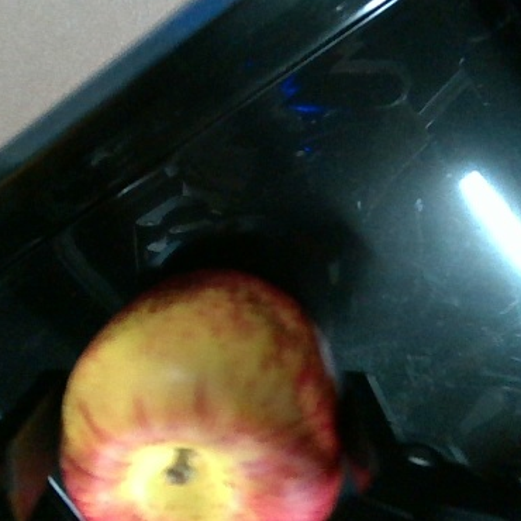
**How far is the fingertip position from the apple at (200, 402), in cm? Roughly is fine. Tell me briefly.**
I estimate 5 centimeters.

